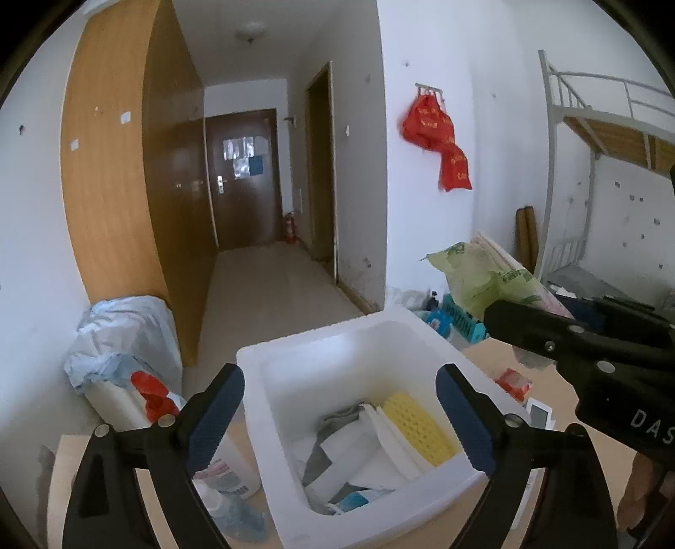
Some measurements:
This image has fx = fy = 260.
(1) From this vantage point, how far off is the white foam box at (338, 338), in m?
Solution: 0.236
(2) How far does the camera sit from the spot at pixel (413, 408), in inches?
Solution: 9.5
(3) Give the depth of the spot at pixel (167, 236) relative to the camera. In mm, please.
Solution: 1286
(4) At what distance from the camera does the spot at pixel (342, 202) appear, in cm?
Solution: 191.4
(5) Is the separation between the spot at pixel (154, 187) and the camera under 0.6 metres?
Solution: no
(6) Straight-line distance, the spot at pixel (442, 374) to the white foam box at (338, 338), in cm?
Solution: 14.2
